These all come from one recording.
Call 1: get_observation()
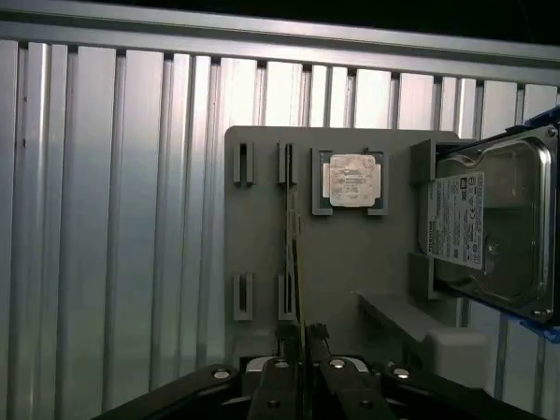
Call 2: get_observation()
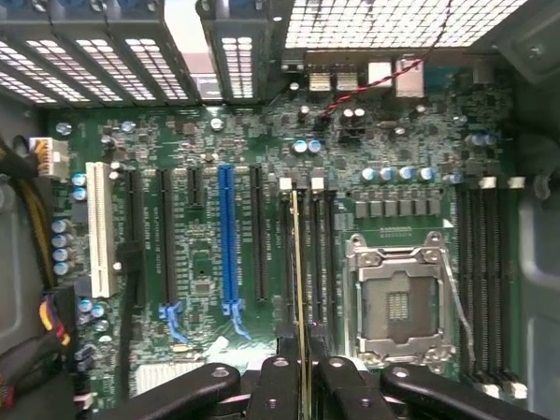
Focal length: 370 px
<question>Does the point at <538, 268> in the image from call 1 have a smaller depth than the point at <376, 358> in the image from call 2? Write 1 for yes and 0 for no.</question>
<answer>1</answer>
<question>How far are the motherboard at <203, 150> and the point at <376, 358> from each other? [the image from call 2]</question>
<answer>0.187 m.</answer>
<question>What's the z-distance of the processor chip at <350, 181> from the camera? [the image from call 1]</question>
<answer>0.306 m.</answer>
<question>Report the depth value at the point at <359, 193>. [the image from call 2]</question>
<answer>0.256 m.</answer>
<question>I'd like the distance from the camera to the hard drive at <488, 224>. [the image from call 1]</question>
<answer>0.222 m.</answer>
